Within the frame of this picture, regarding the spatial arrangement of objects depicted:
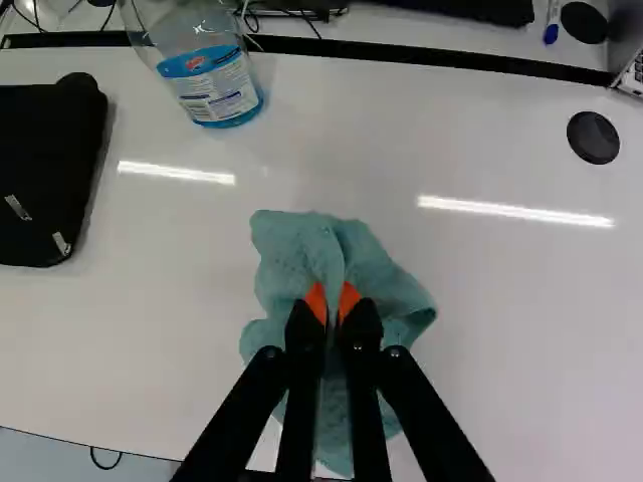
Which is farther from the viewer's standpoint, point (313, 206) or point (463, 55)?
point (463, 55)

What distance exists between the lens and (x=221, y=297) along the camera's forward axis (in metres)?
0.312

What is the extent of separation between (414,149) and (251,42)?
0.312 meters

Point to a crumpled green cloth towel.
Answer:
(392, 286)

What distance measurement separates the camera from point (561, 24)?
0.381 metres

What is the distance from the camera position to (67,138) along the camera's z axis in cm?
30.9

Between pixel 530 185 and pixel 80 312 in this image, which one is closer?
pixel 80 312

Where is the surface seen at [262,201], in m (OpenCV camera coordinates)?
(-0.097, -0.069, 0.343)

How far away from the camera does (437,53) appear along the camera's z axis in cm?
37.6

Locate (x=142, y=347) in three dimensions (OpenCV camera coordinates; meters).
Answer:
(-0.239, 0.125, 0.301)

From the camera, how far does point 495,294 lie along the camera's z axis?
0.324 m

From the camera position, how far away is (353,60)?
37.5 centimetres

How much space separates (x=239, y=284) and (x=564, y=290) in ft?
1.448

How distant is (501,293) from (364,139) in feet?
0.954

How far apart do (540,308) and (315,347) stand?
353 mm

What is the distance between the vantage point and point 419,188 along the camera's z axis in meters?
0.346

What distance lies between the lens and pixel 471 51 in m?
0.373
